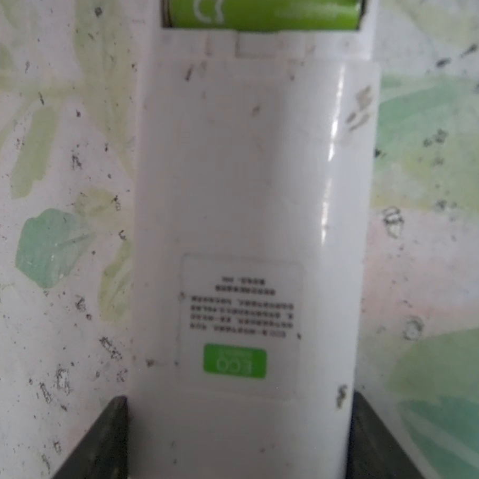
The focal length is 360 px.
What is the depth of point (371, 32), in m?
0.07
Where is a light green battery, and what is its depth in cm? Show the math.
Position in the image: (247, 8)
Edge pixels: (167, 6), (360, 10)
Size in pixels = √((360 - 167)² + (10 - 6)²) = 193 px
Real size ≈ 4.2 cm
Depth = focal length · real size / size in pixels = 360 · 4.2 / 193 = 7.8 cm
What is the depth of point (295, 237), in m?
0.08
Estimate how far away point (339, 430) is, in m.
0.08
